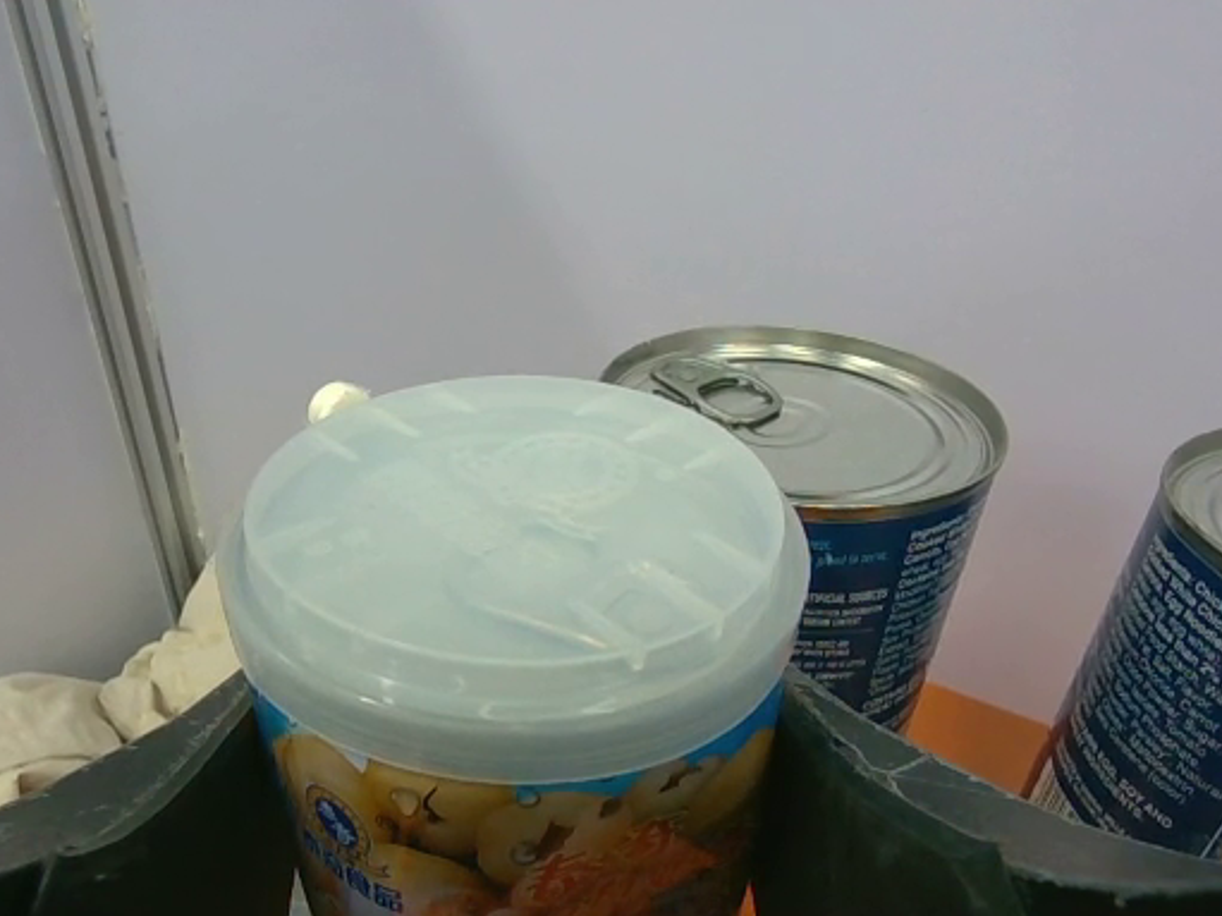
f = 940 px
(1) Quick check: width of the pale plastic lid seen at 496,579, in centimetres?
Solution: It measures about 6.2 centimetres.
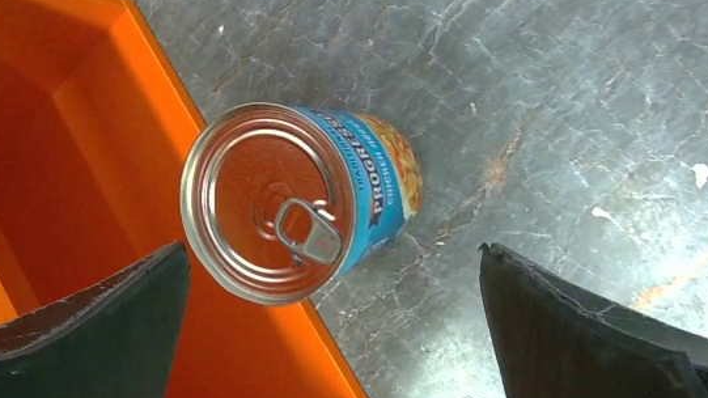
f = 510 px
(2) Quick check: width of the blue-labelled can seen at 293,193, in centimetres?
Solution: It measures about 8.1 centimetres.
